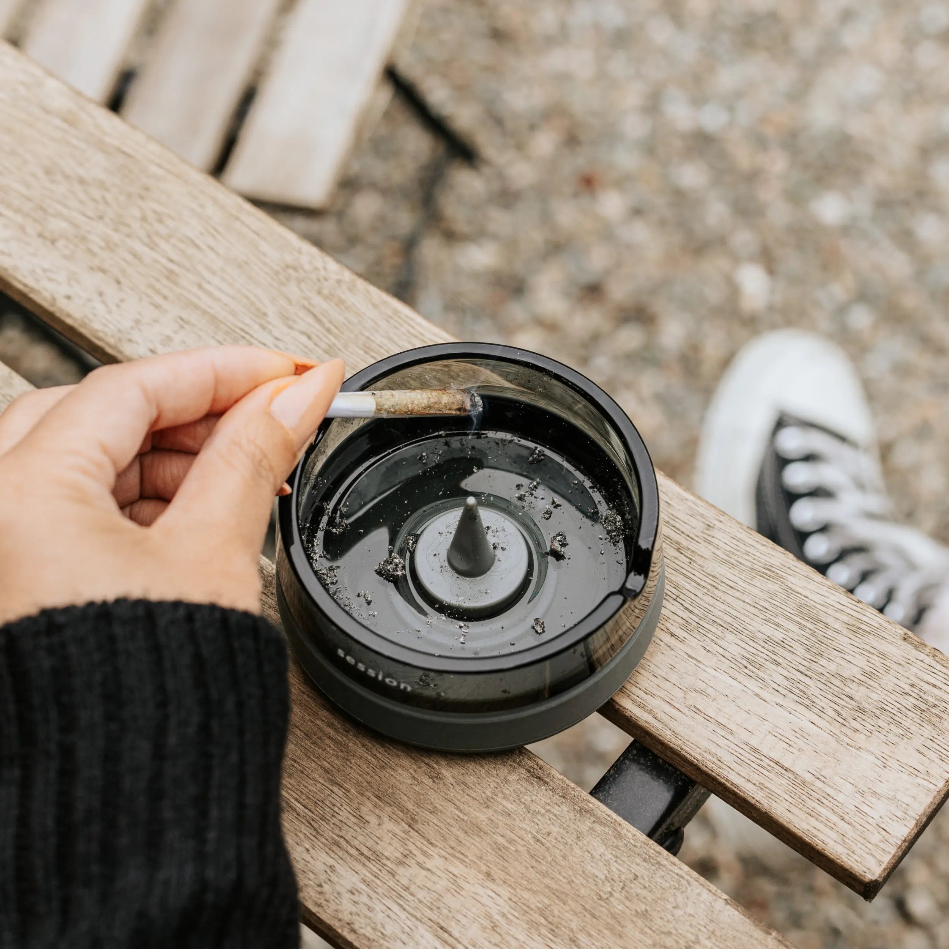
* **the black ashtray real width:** 12 centimetres
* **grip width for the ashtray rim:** 11 centimetres
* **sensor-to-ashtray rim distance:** 40 centimetres
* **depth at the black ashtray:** 45 centimetres
